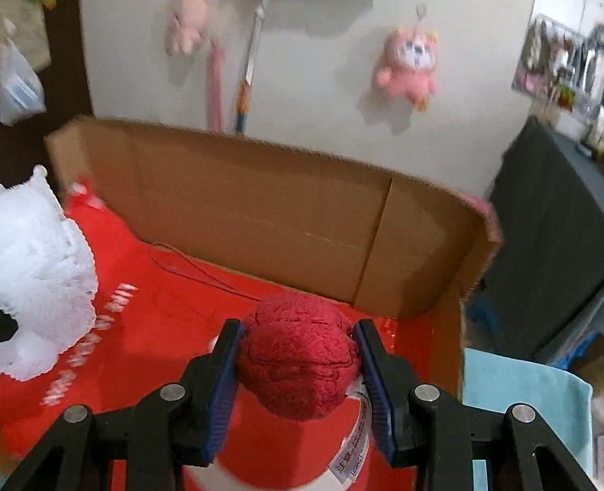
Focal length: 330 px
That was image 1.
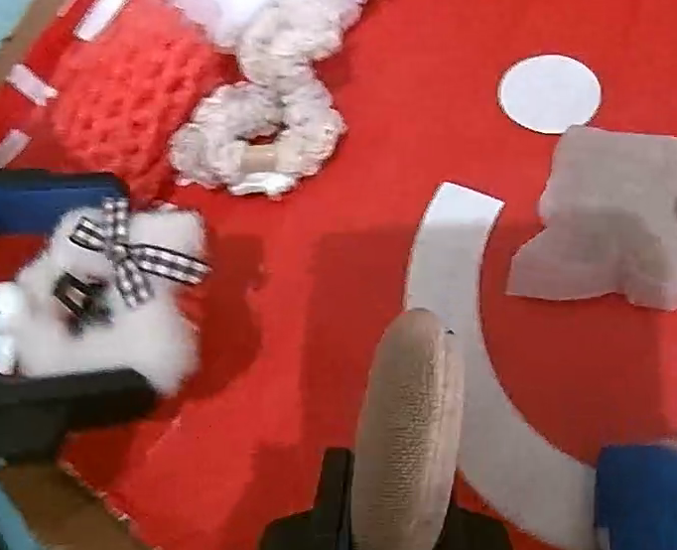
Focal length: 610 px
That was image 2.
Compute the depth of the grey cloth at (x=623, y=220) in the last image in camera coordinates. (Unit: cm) Somewhere near 13.8 centimetres.
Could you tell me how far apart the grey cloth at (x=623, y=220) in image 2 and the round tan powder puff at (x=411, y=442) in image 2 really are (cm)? It's about 8.8 centimetres.
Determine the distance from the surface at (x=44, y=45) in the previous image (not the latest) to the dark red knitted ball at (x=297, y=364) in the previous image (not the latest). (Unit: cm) Roughly 157.1 centimetres.
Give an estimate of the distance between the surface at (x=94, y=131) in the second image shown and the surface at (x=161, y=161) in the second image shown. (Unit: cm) Just about 2.7 centimetres.
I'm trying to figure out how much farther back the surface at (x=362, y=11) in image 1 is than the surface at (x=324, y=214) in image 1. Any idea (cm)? Just about 56.8 centimetres.
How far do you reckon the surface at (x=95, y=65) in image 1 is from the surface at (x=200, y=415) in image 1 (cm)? They're about 168.5 centimetres apart.
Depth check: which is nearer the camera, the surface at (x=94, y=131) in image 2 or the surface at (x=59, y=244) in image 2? The nearer one is the surface at (x=59, y=244) in image 2.
